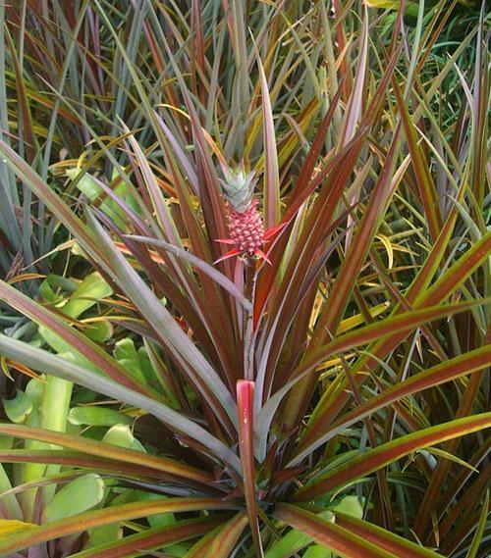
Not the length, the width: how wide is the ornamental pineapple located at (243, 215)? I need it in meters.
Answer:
0.036 m
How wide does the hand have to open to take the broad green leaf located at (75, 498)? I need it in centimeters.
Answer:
4.4 cm
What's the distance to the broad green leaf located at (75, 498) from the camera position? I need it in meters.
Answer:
1.370 m
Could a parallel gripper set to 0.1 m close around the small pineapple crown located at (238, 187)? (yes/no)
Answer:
Yes
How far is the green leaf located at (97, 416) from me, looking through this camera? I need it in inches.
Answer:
59.6 in
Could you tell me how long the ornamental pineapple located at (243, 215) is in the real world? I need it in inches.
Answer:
3.9 in
